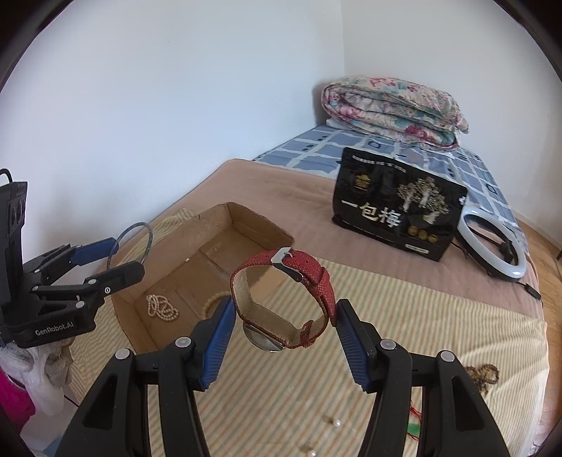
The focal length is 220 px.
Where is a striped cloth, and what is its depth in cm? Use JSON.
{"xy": [268, 403], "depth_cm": 20.0}
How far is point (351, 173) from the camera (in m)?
0.354
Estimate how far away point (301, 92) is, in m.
0.821
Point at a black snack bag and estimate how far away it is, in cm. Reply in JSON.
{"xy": [395, 202], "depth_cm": 33.2}
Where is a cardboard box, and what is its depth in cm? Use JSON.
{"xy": [190, 267], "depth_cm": 34.8}
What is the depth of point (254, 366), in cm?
23.5
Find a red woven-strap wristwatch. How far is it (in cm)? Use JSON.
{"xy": [297, 264], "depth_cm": 10.3}
